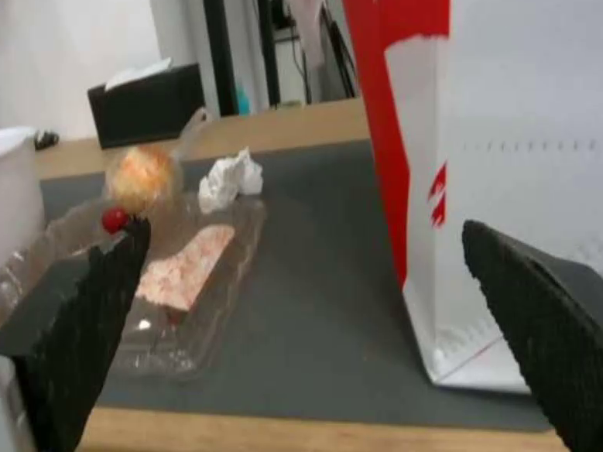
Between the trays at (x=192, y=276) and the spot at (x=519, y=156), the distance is 23.3 centimetres.
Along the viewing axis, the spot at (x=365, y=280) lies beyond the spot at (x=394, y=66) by 9.4 centimetres.
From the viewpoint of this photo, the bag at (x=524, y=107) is 16.0 centimetres away.
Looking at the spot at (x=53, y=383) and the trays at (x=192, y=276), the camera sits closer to the spot at (x=53, y=383).
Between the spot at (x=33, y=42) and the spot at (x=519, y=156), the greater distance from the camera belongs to the spot at (x=33, y=42).
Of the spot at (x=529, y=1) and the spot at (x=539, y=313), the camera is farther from the spot at (x=529, y=1).
